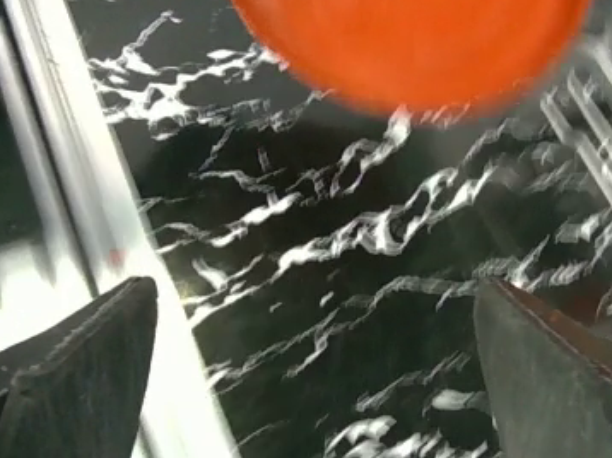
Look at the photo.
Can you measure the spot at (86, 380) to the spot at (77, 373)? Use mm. 4 millimetres or so.
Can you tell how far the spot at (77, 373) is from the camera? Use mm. 104 millimetres.
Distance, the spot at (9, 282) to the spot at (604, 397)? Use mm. Roughly 351 millimetres.
